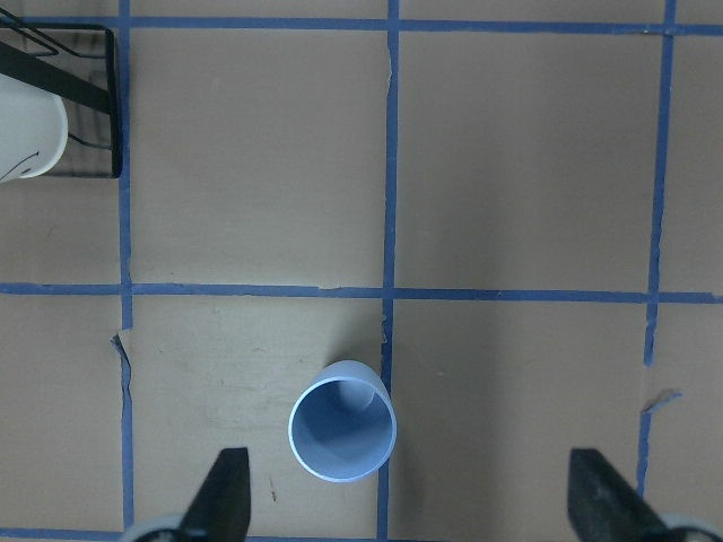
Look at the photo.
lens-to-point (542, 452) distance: 488 millimeters
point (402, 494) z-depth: 493 millimeters
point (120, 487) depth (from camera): 494 millimeters
